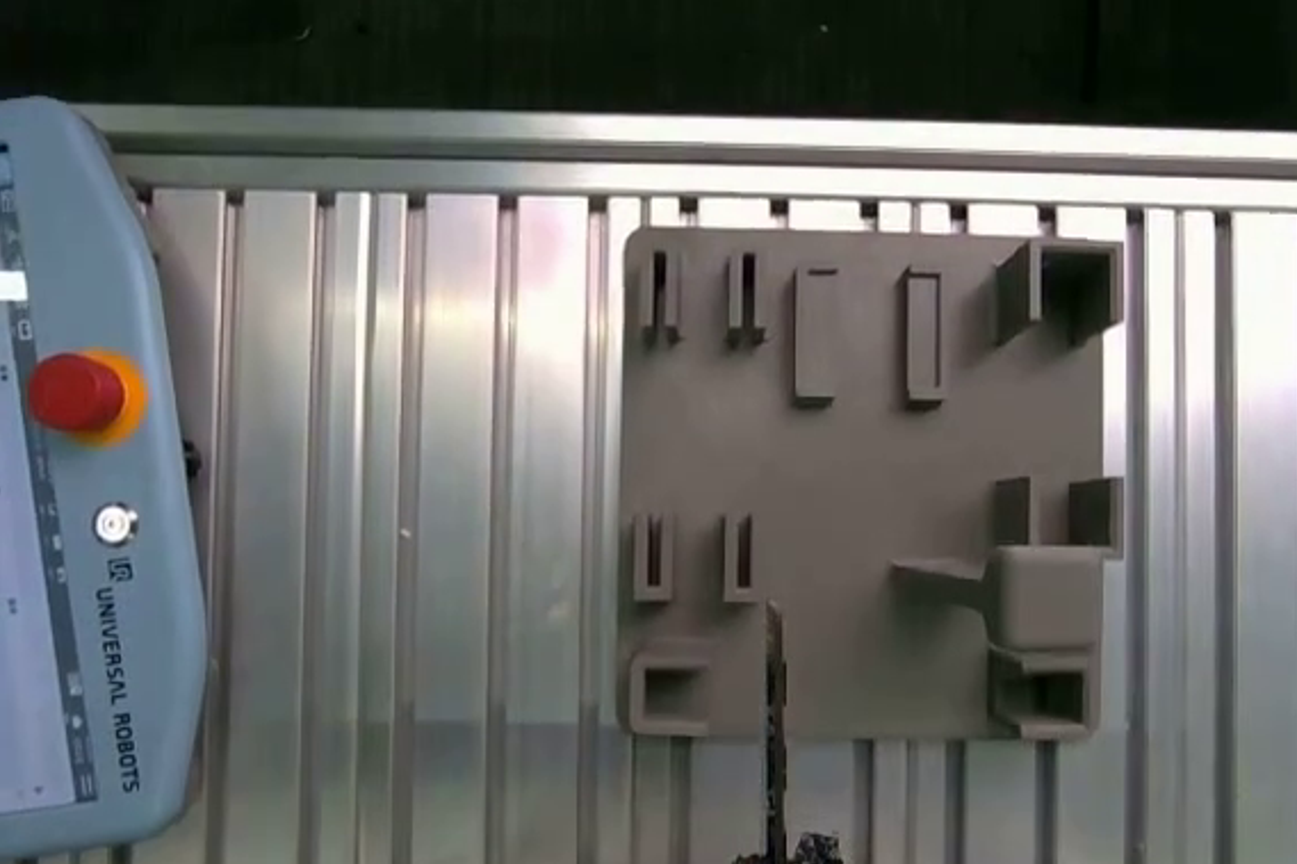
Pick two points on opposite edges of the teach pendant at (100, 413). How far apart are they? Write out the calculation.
Physical span ≈ 27.9 cm
Edges: (100, 137), (100, 844)
Apparent span = 844 - 137 = 707 px
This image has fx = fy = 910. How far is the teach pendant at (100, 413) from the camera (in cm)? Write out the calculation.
Depth = focal length · physical span / apparent span = 910 · 27.9 / 707 = 35.9 cm
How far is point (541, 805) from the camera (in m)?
0.386
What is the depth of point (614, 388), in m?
0.390
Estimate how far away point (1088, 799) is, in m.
0.391
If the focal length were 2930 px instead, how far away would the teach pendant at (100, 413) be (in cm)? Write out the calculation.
Depth = focal length · physical span / apparent span = 2930 · 27.9 / 707 = 115.6 cm
